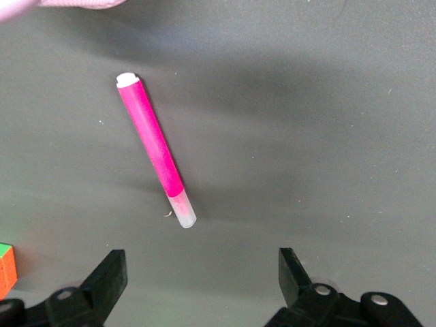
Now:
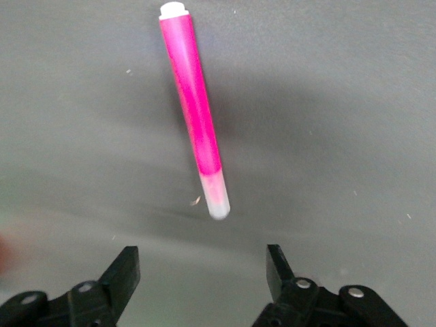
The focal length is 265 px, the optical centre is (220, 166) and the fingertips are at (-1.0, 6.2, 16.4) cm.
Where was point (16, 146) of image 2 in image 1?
[22, 180]
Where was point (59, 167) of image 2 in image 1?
[57, 194]
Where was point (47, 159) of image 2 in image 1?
[47, 188]
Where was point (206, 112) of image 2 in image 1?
[164, 151]
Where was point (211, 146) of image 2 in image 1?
[171, 175]
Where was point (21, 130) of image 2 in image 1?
[24, 168]
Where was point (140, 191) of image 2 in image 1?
[123, 209]
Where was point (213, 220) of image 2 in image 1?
[184, 228]
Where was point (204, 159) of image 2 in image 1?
[167, 185]
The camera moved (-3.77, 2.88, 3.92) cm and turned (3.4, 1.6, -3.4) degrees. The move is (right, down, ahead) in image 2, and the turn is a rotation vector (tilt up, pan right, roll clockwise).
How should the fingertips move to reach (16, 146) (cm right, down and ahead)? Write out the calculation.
Match in image 1: (22, 180)
Lens distortion: small
With the camera's turn undone = (22, 180) rotated by (-3.4, -1.6, 3.4) degrees = (8, 184)
Parallax in y = 184 - 146 = 38 px
Pixels from centre = 184 - 166 = 18 px
Depth = (focal length × move down - pixels from centre × move ahead) / parallax = (265 × 2.88 - 18 × 3.92) / 38 = (763.2 - 70.56) / 38 = 692.64 / 38 = 18.2 cm
Right of the camera = (x - centre x) × depth / focal length = (16 - 220) × 18.2 / 265 = -14.0 cm
Down from the camera = (y - centre y) × depth / focal length = (146 - 166) × 18.2 / 265 = -1.4 cm
From the fingertips = (right, down, depth) - fingertips = (-14.0, -1.4, 18.2) - (-1.0, 6.2, 16.4) = (-13.0, -7.6, 1.8) cm
If I closed now, would that point be between the fingertips? no
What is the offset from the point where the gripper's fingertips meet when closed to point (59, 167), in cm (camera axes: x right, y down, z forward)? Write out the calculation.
Match in image 1: (57, 194)
Lens distortion: small
With the camera's turn undone = (57, 194) rotated by (-3.4, -1.6, 3.4) degrees = (44, 200)
Parallax in y = 200 - 167 = 33 px
Pixels from centre = 200 - 166 = 34 px
Depth = (focal length × move down - pixels from centre × move ahead) / parallax = (265 × 2.88 - 34 × 3.92) / 33 = (763.2 - 133.28) / 33 = 629.92 / 33 = 19.1 cm
Right of the camera = (x - centre x) × depth / focal length = (59 - 220) × 19.1 / 265 = -11.6 cm
Down from the camera = (y - centre y) × depth / focal length = (167 - 166) × 19.1 / 265 = 0.1 cm
From the fingertips = (right, down, depth) - fingertips = (-11.6, 0.1, 19.1) - (-1.0, 6.2, 16.4) = (-10.6, -6.1, 2.7) cm
If I closed now, would that point be between the fingertips? no
